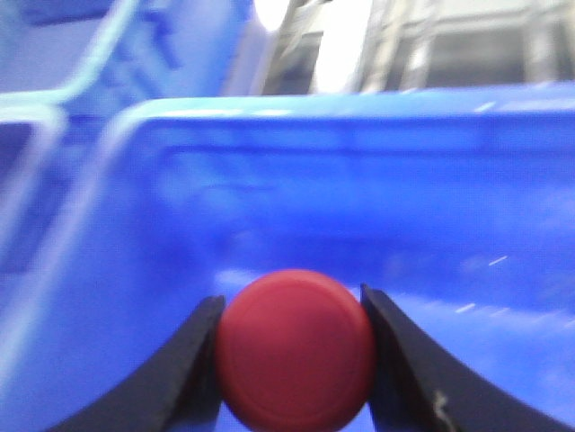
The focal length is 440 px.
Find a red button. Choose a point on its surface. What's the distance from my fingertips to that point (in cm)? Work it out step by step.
Where the fingertips would meet: pixel (293, 326), depth ≈ 11.7 cm
Red button: pixel (296, 346), depth ≈ 9.6 cm
Forward = object depth − fingertip depth = 9.6 − 11.7 = -2.1 cm
Right of the fingertips ≈ 0.1 cm
Down from the fingertips ≈ -0.2 cm
Total distance = √(forward² + right² + down²) = √((-2.1)² + 0.1² + (-0.2)²) = 2.1 cm
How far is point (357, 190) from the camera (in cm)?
27.5
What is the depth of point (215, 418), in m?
0.10
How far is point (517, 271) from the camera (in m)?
0.30
